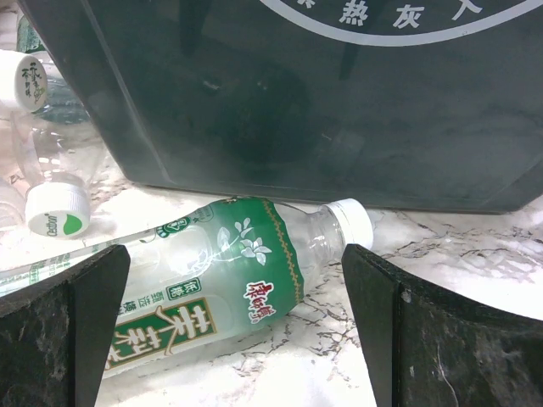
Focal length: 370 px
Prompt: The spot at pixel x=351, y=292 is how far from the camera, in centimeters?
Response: 14.1 cm.

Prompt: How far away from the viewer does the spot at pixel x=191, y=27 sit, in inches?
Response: 5.1 in.

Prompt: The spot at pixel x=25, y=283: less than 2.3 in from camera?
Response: No.

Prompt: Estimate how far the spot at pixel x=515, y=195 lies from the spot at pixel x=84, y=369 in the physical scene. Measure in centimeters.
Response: 23.3 cm.

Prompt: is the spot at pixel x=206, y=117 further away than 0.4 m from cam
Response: No.

